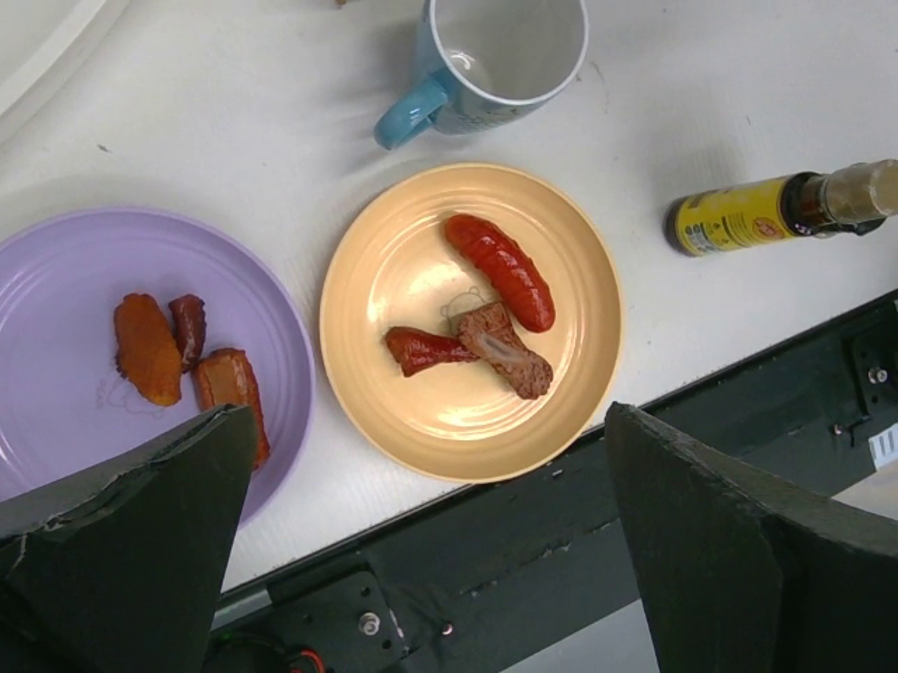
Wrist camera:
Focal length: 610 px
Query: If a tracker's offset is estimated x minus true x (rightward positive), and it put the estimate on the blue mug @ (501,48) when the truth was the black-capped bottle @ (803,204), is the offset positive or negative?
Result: negative
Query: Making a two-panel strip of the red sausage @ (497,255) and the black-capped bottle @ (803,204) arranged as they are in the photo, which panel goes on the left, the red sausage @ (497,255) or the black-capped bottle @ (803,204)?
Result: the red sausage
